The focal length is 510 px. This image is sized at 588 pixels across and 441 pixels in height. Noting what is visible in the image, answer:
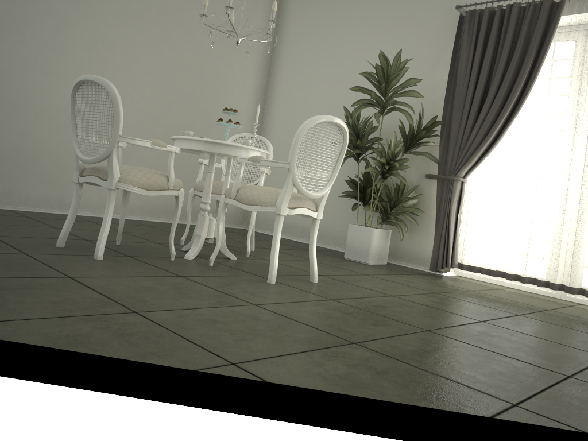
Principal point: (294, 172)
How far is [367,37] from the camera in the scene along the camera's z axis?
604cm

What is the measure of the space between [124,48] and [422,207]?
12.0 ft

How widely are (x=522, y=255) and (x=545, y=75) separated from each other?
5.32 ft

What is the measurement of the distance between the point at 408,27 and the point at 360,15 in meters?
0.74

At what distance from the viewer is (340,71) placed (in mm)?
6250

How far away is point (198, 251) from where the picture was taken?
3.58 m

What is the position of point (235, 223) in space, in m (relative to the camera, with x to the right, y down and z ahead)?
(-0.80, 0.69, 6.92)

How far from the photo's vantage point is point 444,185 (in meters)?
4.82

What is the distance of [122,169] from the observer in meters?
3.09

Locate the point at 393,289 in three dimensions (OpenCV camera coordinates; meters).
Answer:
(0.69, 0.81, 3.53)

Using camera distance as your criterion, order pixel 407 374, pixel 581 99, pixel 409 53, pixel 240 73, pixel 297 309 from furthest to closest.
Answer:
pixel 240 73 → pixel 409 53 → pixel 581 99 → pixel 297 309 → pixel 407 374

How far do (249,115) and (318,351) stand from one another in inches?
213

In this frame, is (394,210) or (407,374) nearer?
(407,374)

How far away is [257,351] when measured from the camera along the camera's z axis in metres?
1.69

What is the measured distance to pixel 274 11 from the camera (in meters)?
3.66

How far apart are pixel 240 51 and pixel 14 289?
520 centimetres

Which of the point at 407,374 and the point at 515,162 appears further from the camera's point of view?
the point at 515,162

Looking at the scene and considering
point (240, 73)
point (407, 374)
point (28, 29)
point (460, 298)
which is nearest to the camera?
point (407, 374)

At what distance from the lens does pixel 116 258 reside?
306 cm

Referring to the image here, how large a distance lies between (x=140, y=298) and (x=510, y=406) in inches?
57.9

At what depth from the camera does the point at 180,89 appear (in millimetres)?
6141

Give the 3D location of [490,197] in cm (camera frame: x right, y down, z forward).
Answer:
(183, 24, 474)

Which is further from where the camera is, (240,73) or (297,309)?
(240,73)
